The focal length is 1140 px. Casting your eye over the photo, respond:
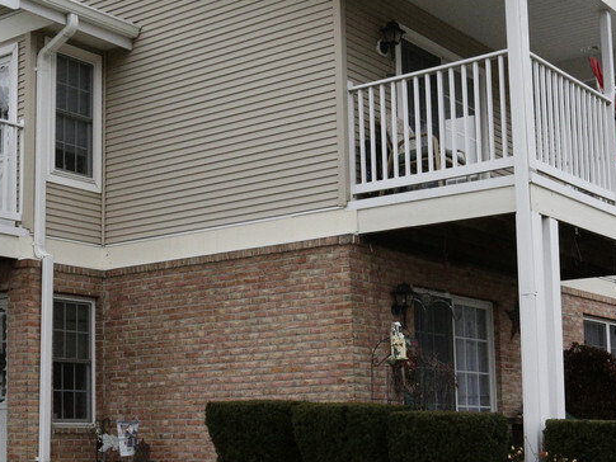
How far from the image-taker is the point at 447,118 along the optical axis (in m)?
14.0

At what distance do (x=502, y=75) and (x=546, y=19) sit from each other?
356 cm

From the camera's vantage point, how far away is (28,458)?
1196cm

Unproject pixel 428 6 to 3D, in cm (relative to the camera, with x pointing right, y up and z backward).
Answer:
(138, 255, -1317)

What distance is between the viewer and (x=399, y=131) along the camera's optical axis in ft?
39.9

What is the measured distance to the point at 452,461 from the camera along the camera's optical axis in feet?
30.3

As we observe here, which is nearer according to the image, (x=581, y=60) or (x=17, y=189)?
(x=17, y=189)

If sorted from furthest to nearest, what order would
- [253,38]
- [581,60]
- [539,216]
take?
[581,60]
[253,38]
[539,216]

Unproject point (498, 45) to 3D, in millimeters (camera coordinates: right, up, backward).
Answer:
(2451, 2384, -14765)

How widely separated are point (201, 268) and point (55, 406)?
2.20m

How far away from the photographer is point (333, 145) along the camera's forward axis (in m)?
11.7

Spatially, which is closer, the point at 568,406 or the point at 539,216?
the point at 539,216

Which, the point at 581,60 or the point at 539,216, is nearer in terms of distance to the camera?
the point at 539,216

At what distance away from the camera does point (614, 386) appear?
12.7 metres

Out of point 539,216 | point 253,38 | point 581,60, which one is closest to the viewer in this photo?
point 539,216

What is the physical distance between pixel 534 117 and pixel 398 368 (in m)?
2.81

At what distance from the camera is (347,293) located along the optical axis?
36.6 ft

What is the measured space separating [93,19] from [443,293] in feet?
16.4

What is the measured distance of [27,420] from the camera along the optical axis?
12055 mm

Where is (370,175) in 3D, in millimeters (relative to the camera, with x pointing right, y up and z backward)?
(627, 550, -11497)

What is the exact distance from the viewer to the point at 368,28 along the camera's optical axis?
12429 millimetres

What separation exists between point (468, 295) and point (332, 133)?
9.29 feet

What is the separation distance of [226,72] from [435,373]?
13.1ft
